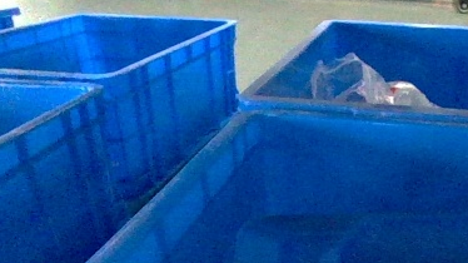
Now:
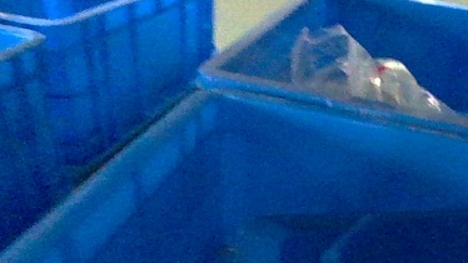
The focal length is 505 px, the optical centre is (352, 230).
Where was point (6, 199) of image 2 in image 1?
[80, 228]
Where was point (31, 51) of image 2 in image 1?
[94, 99]
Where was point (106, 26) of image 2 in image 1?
[149, 76]
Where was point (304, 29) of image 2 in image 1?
[319, 62]
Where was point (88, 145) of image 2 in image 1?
[139, 182]
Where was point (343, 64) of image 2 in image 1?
[358, 88]
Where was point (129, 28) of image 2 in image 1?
[167, 76]
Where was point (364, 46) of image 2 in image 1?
[376, 70]
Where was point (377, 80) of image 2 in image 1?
[390, 98]
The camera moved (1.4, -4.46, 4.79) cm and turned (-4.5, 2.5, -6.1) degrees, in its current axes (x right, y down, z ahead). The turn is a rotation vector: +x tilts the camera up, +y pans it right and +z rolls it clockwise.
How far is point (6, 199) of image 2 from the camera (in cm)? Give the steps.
Match in image 1: (80, 228)
Lens distortion: small
Without the rotation = (80, 228) rotated by (4.5, -2.5, 6.1) degrees = (53, 157)
Shift in x = 53 - 6 = 47 px
Pixels from centre = 53 - 352 = -299 px
Depth = (focal length * move right - pixels from centre * move ahead) / shift = (505 * 1.4 - (-299) * 4.79) / 47 = (707 - (-1432.21)) / 47 = 2139.21 / 47 = 45.5 cm
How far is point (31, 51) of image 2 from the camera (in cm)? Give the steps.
Match in image 1: (94, 99)
Lens distortion: small
Without the rotation = (94, 99) rotated by (4.5, -2.5, 6.1) degrees = (77, 23)
Shift in x = 77 - 31 = 46 px
Pixels from centre = 77 - 352 = -275 px
Depth = (focal length * move right - pixels from centre * move ahead) / shift = (505 * 1.4 - (-275) * 4.79) / 46 = (707 - (-1317.25)) / 46 = 2024.25 / 46 = 44.0 cm
